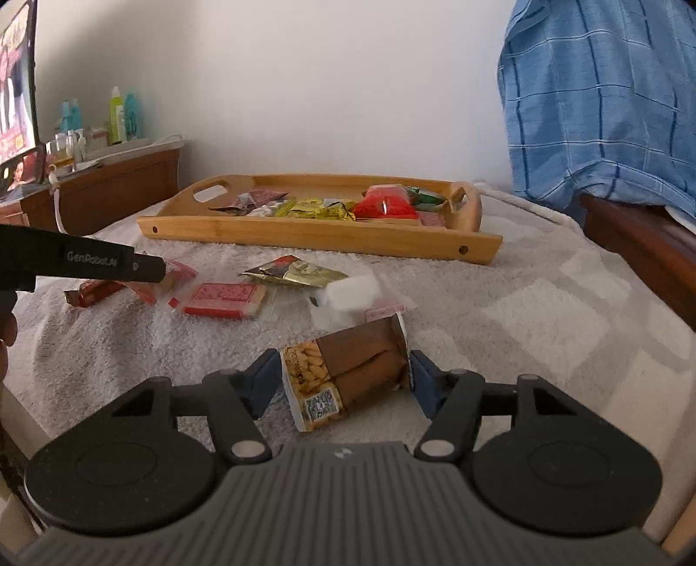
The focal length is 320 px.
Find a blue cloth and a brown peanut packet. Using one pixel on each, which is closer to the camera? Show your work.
Blue cloth: pixel (573, 105), depth ~ 44.9 cm
Brown peanut packet: pixel (334, 374), depth ~ 12.6 cm
Comparison: 12.6 < 44.9
Closer to the camera: brown peanut packet
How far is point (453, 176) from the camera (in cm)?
68.9
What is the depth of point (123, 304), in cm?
21.9
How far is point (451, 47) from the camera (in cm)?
55.1
